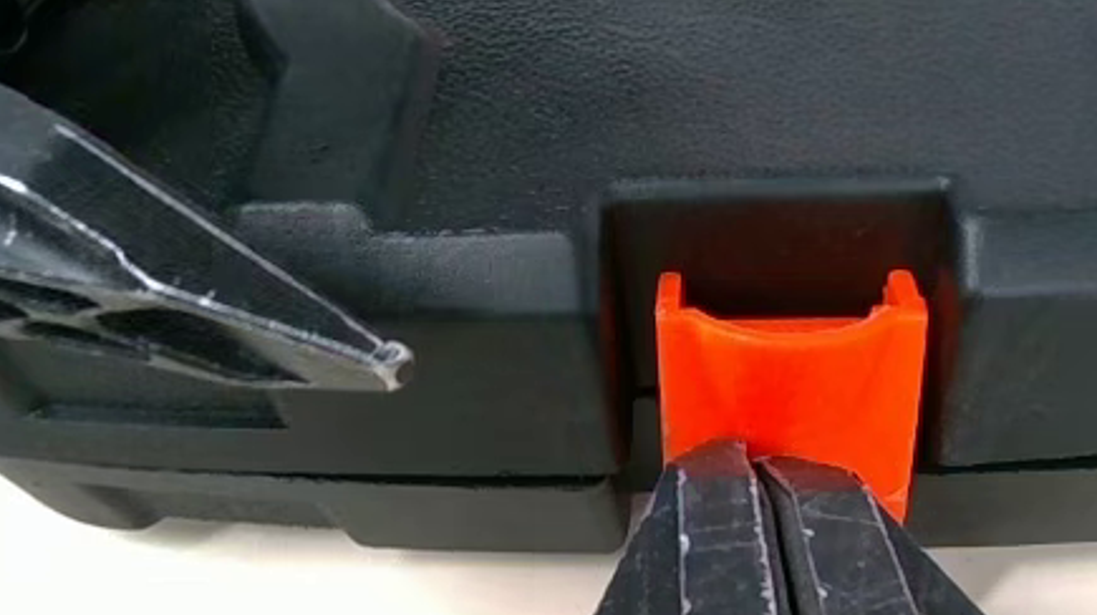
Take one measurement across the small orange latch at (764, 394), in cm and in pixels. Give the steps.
Physical size ≈ 2.6 cm
Edge pixels: (661, 394), (919, 394)
Apparent size = 919 - 661 = 258 px
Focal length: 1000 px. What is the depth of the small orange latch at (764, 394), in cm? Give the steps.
Distance from the camera = focal length · physical size / apparent size = 1000 · 2.6 / 258 = 10.1 cm
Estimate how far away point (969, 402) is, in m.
0.11
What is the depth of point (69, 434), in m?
0.13
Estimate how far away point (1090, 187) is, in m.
0.10
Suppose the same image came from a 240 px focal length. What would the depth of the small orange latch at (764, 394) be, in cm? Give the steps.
Distance from the camera = focal length · physical size / apparent size = 240 · 2.6 / 258 = 2.4 cm
